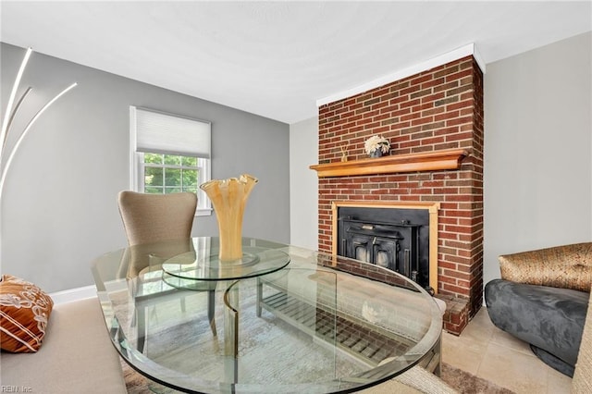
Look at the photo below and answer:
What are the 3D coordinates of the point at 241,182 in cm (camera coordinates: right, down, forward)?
(-30, -8, 141)

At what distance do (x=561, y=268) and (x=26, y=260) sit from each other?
165 inches

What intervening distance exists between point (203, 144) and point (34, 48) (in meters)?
1.66

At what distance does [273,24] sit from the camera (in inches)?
75.0

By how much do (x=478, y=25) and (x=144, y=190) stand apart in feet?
11.3

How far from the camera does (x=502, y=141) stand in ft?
7.53

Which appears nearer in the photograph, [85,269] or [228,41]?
[228,41]

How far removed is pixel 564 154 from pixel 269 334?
2.57 m

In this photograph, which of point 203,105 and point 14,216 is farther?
point 203,105

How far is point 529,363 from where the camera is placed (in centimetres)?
156

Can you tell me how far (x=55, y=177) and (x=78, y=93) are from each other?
829 millimetres

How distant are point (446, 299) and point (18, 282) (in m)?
2.72

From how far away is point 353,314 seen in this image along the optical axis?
4.27ft

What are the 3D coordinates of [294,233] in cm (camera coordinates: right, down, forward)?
(-2, 61, 433)

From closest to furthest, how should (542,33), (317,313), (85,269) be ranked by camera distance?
1. (317,313)
2. (542,33)
3. (85,269)

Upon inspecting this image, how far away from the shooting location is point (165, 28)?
1.94 m

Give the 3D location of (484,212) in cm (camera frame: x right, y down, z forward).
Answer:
(173, 14, 238)

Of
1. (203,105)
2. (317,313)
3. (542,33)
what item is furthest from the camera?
(203,105)

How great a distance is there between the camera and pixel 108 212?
8.77ft

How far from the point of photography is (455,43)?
210 centimetres

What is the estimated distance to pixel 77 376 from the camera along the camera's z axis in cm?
85

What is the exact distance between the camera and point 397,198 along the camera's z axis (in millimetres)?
2518
